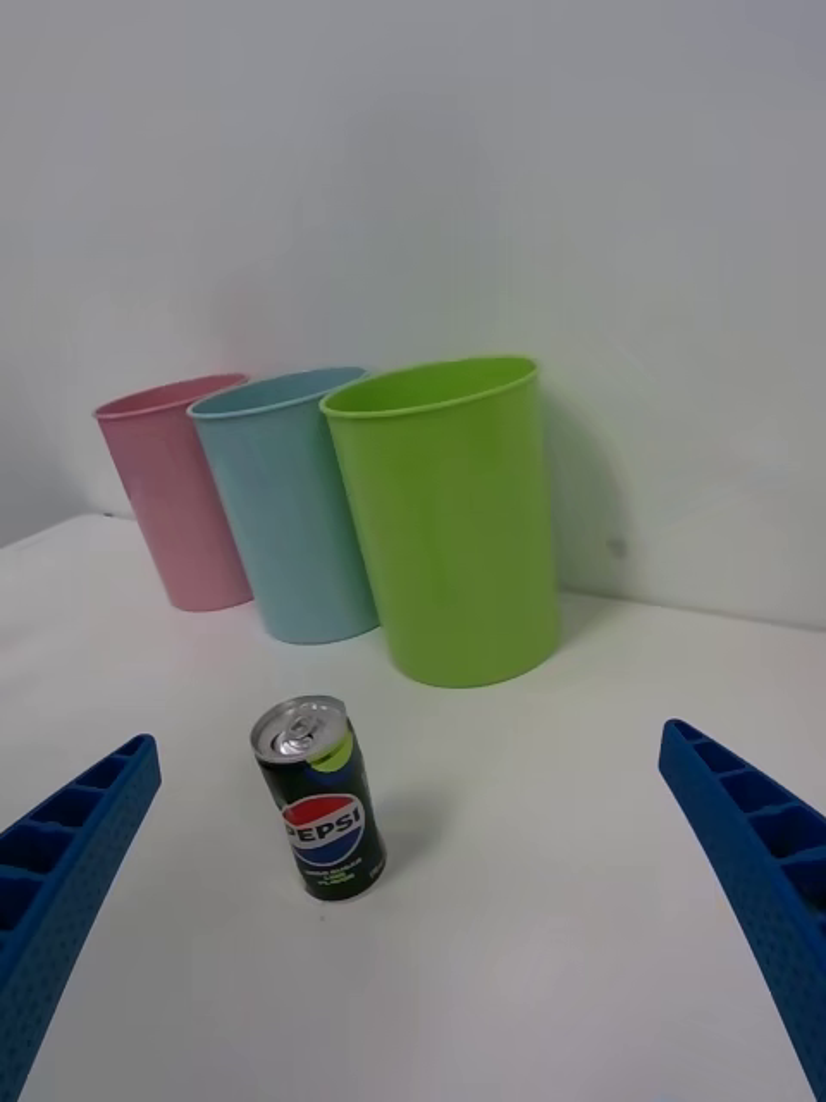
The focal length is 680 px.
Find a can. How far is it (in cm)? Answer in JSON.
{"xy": [314, 763], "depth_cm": 33.2}
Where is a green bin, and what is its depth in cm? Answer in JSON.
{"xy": [448, 495], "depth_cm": 45.6}
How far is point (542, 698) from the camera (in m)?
0.497
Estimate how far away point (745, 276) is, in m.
0.437
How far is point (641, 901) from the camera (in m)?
0.337
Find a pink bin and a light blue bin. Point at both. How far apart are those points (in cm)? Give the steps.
Pink bin: at (154, 445), depth ≈ 64.7 cm
Light blue bin: at (274, 465), depth ≈ 55.0 cm
Gap in the image plane ≈ 13.9 cm
Depth gap = 64.7 - 55.0 = 9.7 cm
Straight-line distance = √(gap in the image plane² + depth gap²) = √(13.9² + 9.7²) = 16.9 cm
